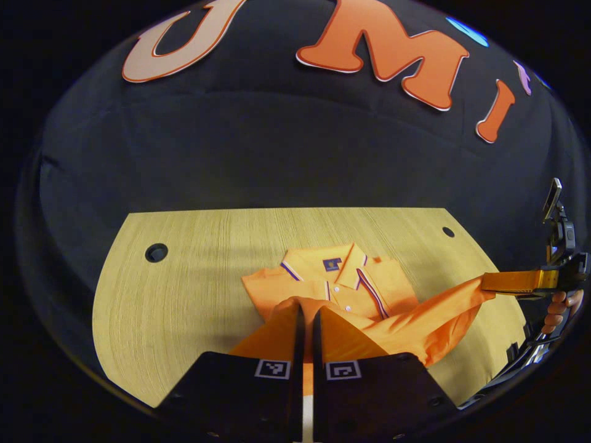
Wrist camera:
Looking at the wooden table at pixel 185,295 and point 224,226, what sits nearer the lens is the wooden table at pixel 185,295.
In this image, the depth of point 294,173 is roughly 44.7 cm.
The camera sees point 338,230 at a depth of 49.4 cm.
